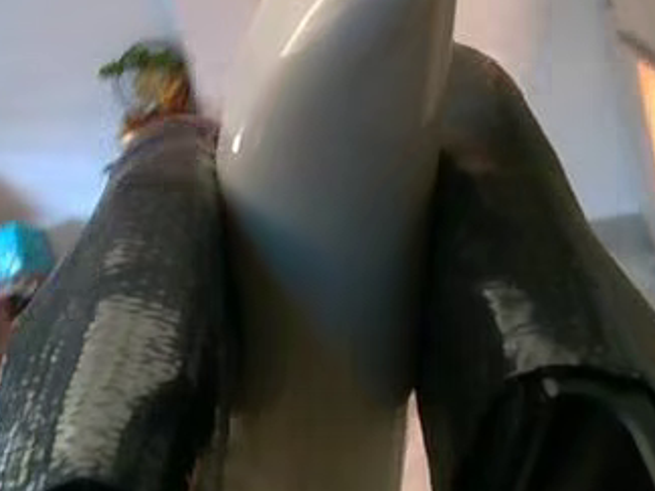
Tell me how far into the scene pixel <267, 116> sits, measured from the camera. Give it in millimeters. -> around 67 mm
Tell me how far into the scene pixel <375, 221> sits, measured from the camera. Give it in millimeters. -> around 70 mm
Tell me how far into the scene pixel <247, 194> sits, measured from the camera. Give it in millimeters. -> around 71 mm
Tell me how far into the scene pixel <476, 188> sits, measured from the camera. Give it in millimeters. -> around 69 mm
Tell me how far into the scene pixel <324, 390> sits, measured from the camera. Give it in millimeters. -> around 82 mm
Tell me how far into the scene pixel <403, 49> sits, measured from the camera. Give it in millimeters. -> around 64 mm
